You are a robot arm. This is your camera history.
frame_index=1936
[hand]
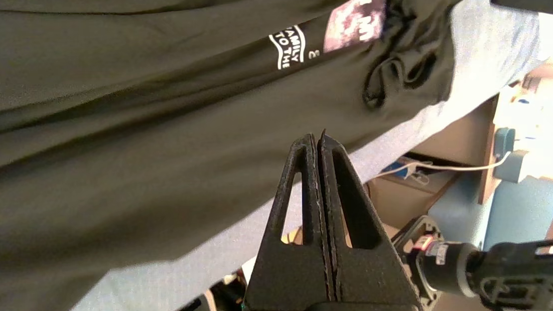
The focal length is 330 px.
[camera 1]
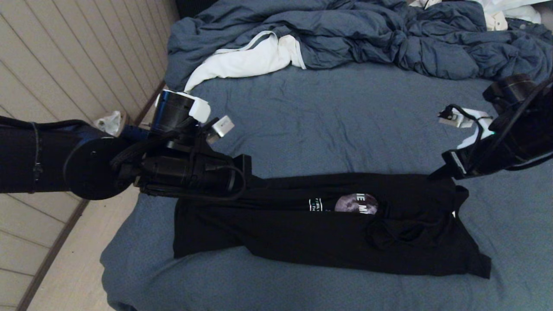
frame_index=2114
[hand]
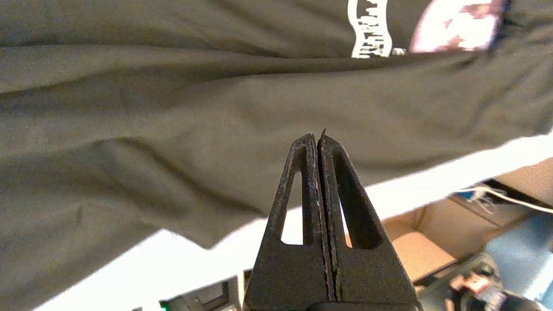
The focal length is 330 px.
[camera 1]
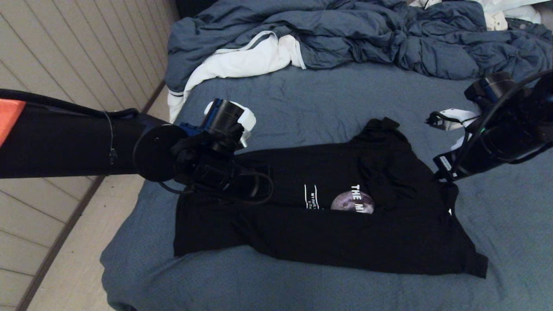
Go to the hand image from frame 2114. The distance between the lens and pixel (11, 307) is 172 millimeters.
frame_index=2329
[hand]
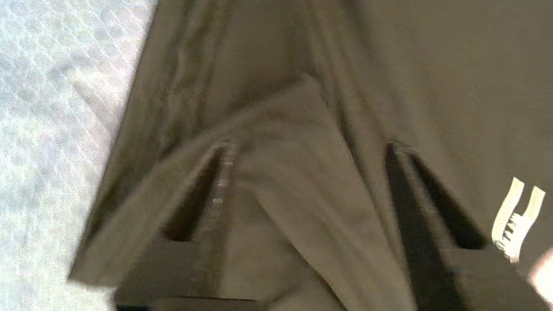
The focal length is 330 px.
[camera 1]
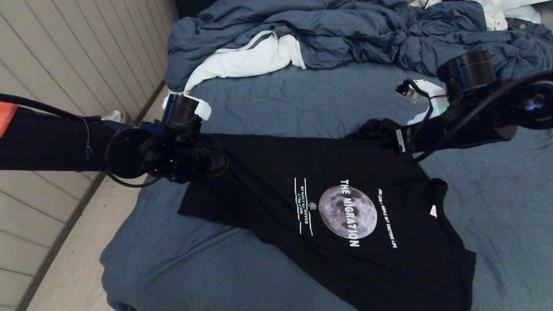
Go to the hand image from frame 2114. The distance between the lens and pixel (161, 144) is 178 millimeters.
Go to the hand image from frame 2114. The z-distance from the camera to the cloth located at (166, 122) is 172 millimeters.
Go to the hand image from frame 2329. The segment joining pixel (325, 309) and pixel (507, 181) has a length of 173 millimeters.
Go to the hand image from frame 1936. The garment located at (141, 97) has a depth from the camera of 193 millimeters.
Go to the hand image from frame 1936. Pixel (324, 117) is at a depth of 303 millimeters.
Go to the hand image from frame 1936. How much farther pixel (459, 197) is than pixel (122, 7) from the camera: 964 millimeters.
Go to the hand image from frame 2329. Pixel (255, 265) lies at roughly 206 millimeters from the camera.
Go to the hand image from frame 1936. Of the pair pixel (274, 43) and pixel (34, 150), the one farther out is pixel (274, 43).
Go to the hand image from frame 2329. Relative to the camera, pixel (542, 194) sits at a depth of 255 millimeters.
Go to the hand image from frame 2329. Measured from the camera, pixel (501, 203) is 248 millimeters away.
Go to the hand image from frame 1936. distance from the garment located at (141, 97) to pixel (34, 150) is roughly 59 millimeters
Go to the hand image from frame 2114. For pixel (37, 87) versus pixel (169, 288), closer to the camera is pixel (37, 87).
